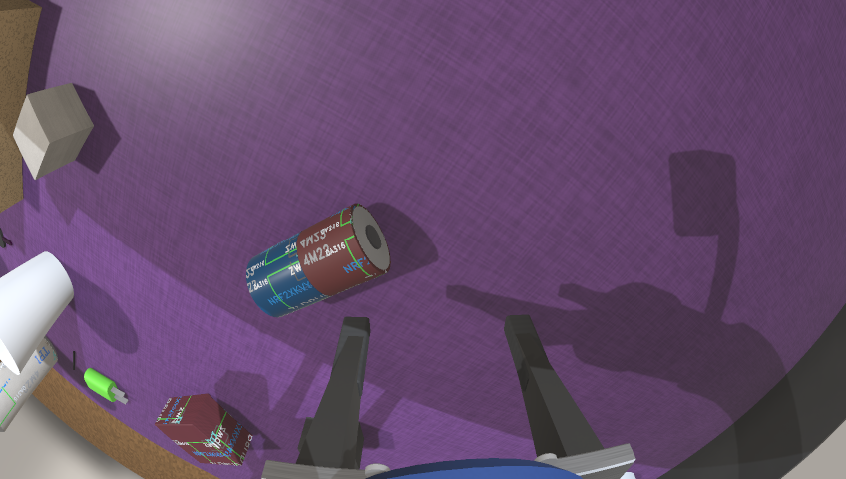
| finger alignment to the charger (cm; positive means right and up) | (-33.6, -15.6) |
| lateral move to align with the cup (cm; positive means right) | -29.9 |
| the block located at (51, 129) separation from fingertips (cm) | 22.5 |
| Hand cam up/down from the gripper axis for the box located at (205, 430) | down |
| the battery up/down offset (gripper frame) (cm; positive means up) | 1.8 |
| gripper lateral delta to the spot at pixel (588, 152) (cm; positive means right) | 7.0 |
